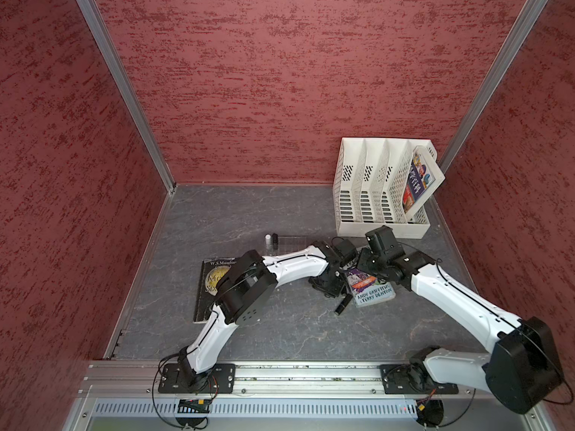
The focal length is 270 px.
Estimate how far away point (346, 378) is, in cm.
77.0
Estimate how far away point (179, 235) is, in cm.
106.8
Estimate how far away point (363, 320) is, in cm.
86.6
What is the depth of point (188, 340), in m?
0.82
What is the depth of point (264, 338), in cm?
82.8
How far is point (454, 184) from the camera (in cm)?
112.0
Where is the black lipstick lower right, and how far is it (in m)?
(339, 310), 0.867 m
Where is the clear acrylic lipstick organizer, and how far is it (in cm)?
(286, 246), 101.2 cm
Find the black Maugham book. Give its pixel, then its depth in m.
(210, 269), 0.948 m
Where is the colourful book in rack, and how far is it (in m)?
(422, 176), 0.970 m
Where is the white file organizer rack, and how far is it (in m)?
(369, 179), 1.177 m
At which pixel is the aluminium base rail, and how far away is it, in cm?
(310, 381), 76.0 cm
